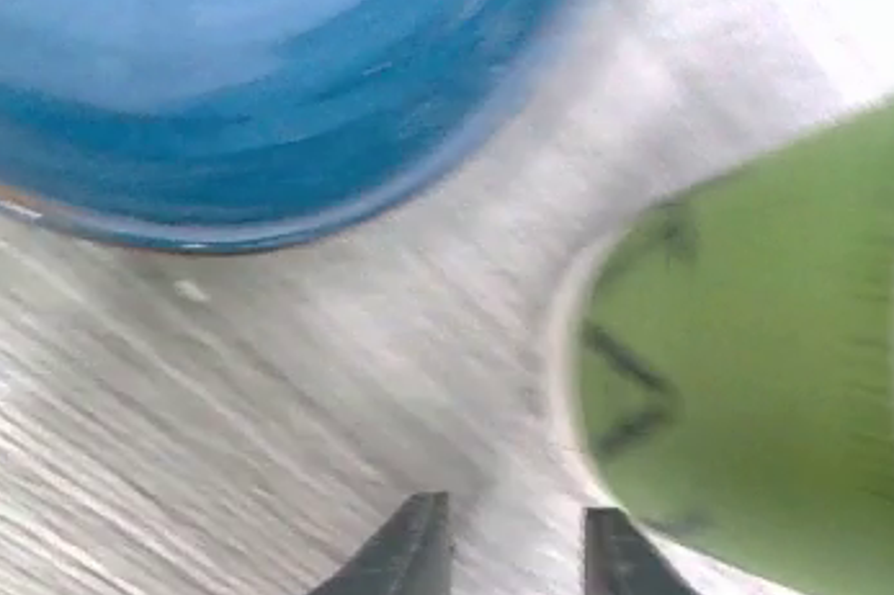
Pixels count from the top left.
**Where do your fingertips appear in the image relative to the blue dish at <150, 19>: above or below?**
below

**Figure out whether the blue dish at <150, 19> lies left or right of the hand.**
left

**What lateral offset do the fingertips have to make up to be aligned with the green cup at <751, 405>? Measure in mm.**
right by 30 millimetres

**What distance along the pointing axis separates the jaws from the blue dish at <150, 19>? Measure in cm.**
approx. 4.6 centimetres

